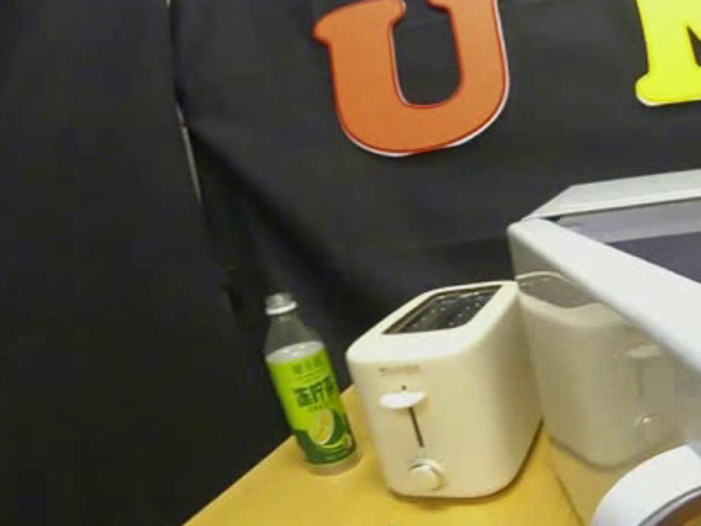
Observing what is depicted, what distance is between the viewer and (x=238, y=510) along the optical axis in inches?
19.45

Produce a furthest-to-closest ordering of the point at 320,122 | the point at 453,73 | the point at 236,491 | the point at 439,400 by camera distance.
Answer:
the point at 320,122 → the point at 453,73 → the point at 236,491 → the point at 439,400

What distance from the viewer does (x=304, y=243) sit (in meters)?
0.876

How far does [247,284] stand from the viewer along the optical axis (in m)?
0.926

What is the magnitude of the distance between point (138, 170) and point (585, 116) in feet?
2.153

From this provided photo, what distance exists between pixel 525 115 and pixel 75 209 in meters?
0.659

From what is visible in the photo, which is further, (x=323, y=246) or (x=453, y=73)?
(x=323, y=246)

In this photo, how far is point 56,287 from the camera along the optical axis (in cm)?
75.1

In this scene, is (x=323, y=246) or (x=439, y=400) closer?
(x=439, y=400)

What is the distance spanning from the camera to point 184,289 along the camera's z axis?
0.861 metres

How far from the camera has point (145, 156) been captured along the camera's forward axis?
837mm

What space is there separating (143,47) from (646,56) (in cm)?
76.4

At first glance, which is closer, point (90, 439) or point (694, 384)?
point (694, 384)

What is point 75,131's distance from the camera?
0.773 metres

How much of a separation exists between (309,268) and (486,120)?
1.199ft

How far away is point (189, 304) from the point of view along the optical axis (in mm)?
864

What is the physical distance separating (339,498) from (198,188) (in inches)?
24.16

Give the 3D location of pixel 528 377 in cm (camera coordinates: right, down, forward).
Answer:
(16.1, 12.0, 49.4)

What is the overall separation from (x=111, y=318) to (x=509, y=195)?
0.607 metres

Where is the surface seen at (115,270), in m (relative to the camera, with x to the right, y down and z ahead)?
(-0.357, 0.008, 0.803)

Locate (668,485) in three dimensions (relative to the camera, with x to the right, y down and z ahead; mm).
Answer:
(75, 64, 114)

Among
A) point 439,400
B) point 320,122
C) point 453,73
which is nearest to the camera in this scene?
point 439,400

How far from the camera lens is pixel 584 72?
68.4cm
